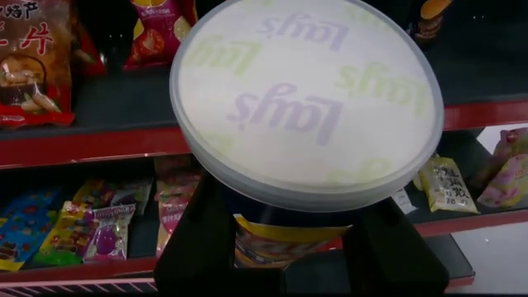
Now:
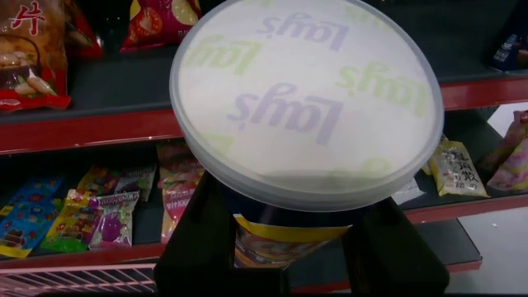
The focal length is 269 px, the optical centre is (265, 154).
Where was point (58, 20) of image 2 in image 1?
[64, 39]
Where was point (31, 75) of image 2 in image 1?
[37, 92]
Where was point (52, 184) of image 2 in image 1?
[47, 195]
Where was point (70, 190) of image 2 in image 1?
[66, 202]
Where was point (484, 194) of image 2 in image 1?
[475, 210]
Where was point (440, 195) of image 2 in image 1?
[432, 210]
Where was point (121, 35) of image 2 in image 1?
[124, 54]
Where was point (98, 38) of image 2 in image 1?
[102, 56]
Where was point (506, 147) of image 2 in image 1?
[494, 164]
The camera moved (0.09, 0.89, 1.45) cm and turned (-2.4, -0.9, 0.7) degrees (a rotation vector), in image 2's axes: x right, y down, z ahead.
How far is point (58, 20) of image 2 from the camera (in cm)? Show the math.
Match in image 1: (64, 39)
Lens distortion: small
Corrected for the turn = (64, 39) rotated by (2.4, 0.9, -0.7) degrees = (65, 29)
Shift in y = 29 − 20 = 9 px, too small to triangulate
Depth by eye ≈ 40.3 cm
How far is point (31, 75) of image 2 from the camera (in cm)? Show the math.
Match in image 1: (37, 92)
Lens distortion: small
Corrected for the turn = (37, 92) rotated by (2.4, 0.9, -0.7) degrees = (41, 84)
Shift in x = 41 − 31 = 10 px
Pixels from centre = 41 − 265 = -224 px
Depth = (focal length × move right − pixels from centre × move ahead) / shift = (269 × 0.09 − (-224) × 1.45) / 10 = (24.21 − (-324.8)) / 10 = 349.01 / 10 = 34.9 cm
